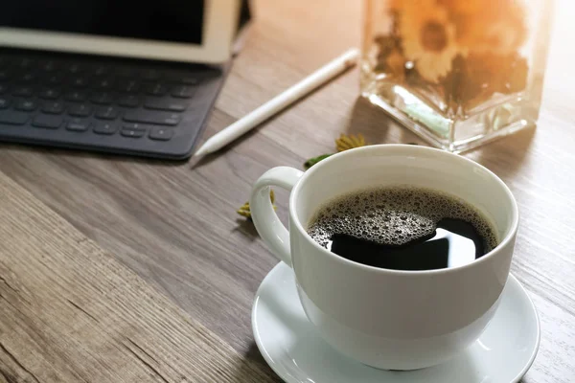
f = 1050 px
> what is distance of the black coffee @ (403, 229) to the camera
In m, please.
Estimated at 0.443 m.
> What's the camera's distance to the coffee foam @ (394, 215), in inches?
That's 17.7 in.
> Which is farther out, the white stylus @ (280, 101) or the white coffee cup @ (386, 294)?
the white stylus
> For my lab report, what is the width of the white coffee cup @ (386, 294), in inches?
Just about 3.4 in.
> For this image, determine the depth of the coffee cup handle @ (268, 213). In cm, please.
Close to 45.7 cm.
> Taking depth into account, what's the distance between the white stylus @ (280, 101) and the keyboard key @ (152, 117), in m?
Around 0.077 m.
